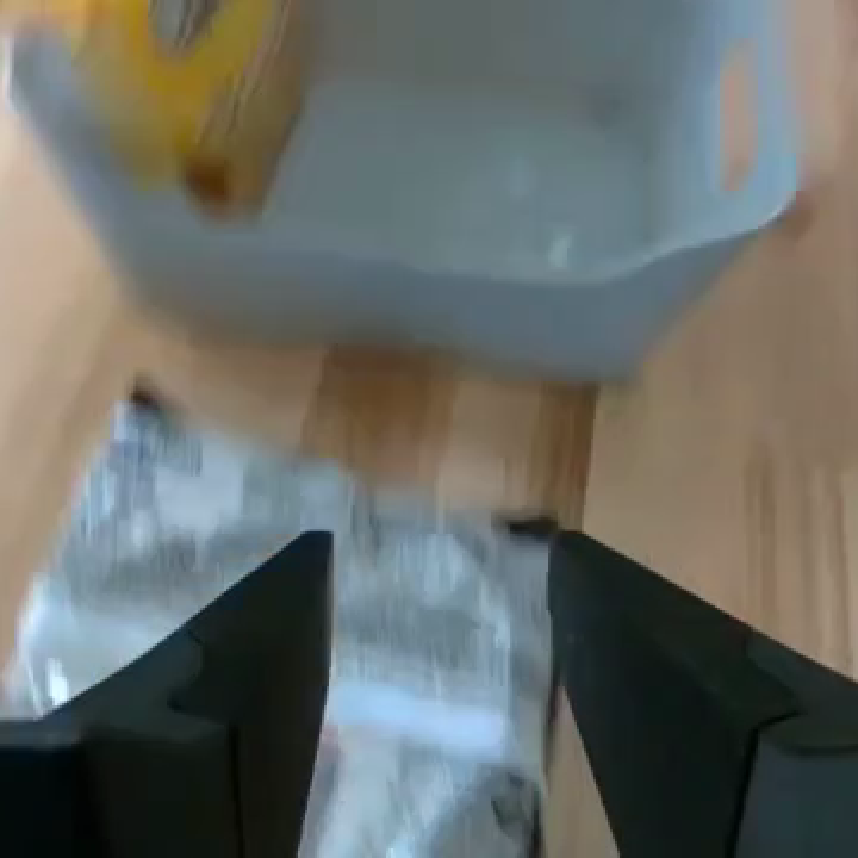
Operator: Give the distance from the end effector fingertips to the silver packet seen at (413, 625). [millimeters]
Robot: ~76 millimeters.
